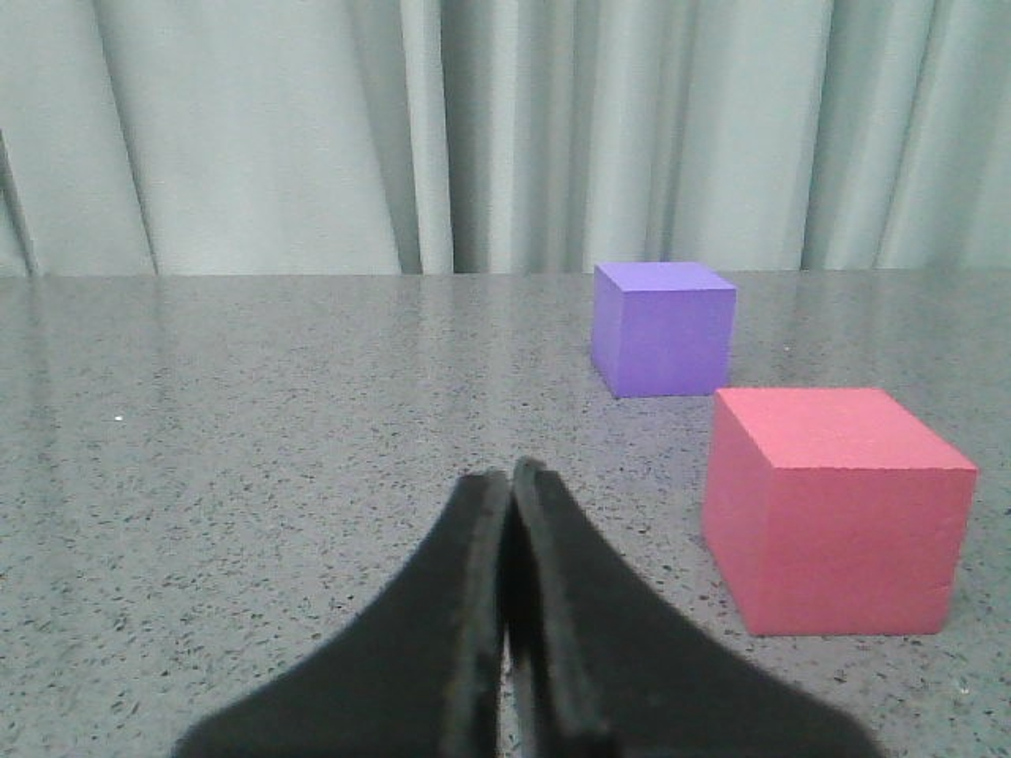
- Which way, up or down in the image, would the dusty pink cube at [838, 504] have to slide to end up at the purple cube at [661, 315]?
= up
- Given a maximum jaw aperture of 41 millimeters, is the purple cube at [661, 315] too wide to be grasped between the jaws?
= yes
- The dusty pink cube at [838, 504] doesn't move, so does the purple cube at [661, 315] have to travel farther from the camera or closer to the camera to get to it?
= closer
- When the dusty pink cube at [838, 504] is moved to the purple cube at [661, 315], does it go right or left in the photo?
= left
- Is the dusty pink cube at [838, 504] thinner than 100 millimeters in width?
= yes
